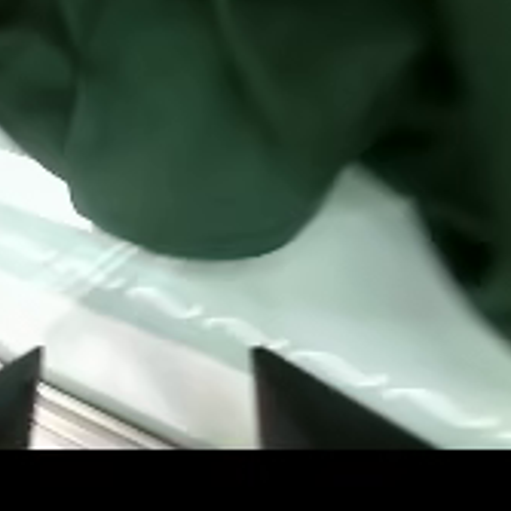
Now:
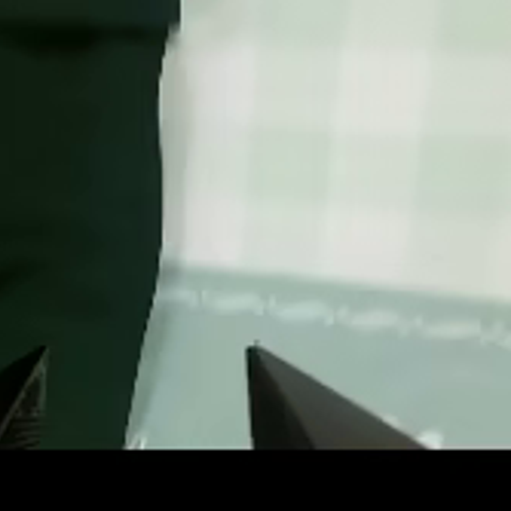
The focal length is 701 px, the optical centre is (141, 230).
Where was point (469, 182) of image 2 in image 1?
out of view
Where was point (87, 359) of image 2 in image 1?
out of view
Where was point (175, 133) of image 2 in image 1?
out of view
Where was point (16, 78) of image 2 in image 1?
out of view
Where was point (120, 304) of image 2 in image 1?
out of view
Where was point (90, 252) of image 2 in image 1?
out of view
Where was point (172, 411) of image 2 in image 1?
out of view
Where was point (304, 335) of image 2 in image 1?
out of view
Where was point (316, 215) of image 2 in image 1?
out of view
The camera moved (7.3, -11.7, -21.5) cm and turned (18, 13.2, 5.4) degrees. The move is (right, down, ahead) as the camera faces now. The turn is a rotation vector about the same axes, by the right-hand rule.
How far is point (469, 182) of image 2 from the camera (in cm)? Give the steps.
In image 1: out of view, so can't triangulate
Depth ≈ 33.0 cm
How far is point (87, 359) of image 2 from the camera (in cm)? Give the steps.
In image 1: out of view, so can't triangulate
Depth ≈ 36.7 cm
